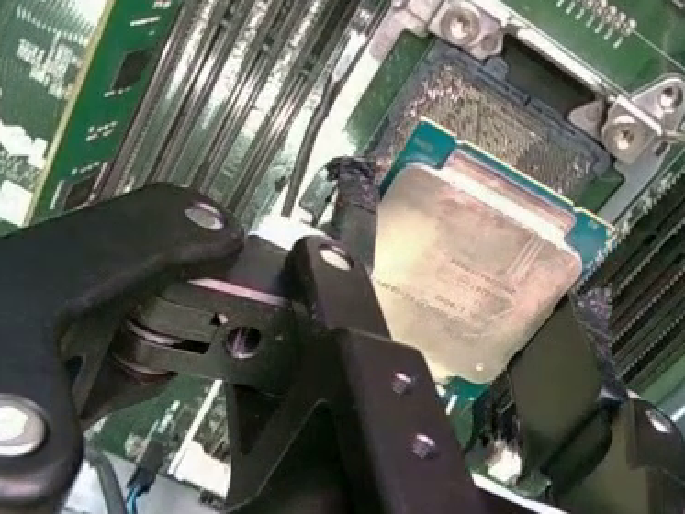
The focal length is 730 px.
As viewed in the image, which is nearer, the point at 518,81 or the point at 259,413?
the point at 259,413

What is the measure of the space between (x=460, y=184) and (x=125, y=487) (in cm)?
16.2

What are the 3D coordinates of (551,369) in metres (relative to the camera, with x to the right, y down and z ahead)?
(0.042, 0.022, 0.141)

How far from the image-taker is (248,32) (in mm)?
171

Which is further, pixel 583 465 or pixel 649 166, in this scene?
pixel 649 166

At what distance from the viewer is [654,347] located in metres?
0.199

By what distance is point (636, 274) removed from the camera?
0.191m

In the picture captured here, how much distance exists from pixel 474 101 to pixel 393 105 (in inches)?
0.74

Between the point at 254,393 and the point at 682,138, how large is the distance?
112 millimetres

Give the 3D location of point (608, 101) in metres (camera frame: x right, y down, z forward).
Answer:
(0.061, -0.036, 0.166)

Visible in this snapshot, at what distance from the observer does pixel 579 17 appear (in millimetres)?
162

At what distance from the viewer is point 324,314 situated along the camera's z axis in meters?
0.096

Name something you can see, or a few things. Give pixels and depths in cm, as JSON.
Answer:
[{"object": "cpu", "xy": [471, 263], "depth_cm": 14.4}]

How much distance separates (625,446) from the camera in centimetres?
10.8

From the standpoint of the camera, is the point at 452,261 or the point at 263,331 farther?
the point at 452,261

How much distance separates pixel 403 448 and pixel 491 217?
7.3 cm

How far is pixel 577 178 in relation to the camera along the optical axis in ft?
0.583

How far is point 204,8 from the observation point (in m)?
0.168
